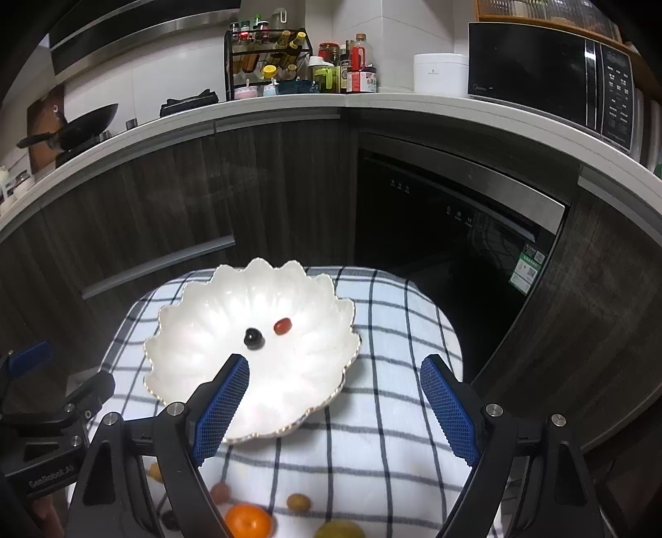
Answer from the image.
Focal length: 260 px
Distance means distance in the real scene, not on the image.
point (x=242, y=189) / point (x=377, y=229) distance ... 41.5 cm
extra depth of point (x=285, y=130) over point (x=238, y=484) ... 39.9 cm
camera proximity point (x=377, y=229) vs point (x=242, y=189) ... point (x=242, y=189)
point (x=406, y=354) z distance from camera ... 33.8 cm
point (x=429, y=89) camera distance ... 59.8 cm
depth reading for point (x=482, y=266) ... 44.4 cm
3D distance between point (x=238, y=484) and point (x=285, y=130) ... 75.8 cm
